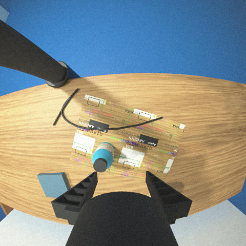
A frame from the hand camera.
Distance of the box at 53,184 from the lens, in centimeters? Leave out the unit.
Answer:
35.7
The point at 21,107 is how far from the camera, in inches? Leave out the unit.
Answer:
13.9
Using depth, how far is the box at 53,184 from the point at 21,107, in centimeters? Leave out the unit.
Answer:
30.7
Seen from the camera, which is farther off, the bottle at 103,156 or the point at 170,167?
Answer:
point at 170,167
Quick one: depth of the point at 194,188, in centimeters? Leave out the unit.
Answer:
39.9
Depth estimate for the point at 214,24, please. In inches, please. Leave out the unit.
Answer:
43.9
